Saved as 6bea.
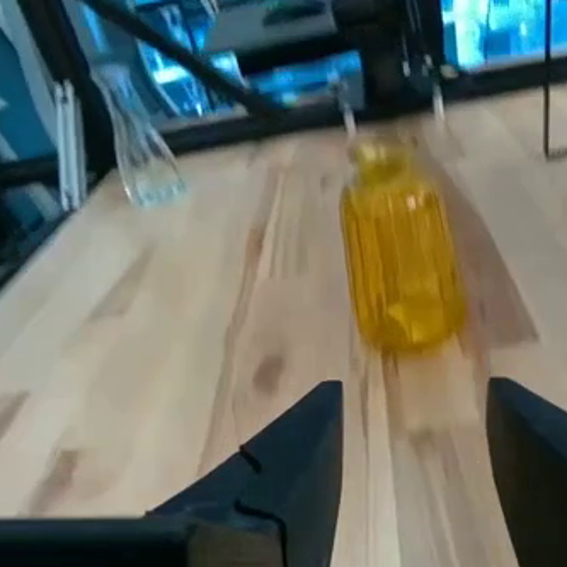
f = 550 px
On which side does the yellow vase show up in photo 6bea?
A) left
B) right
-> B
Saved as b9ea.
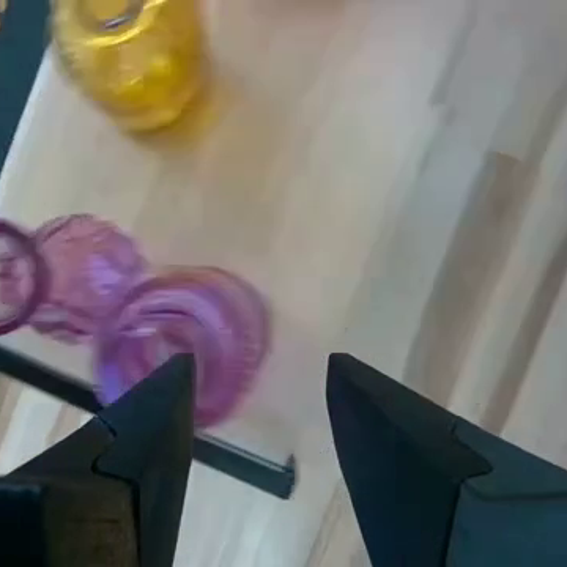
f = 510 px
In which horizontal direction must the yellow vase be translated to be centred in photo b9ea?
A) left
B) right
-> B
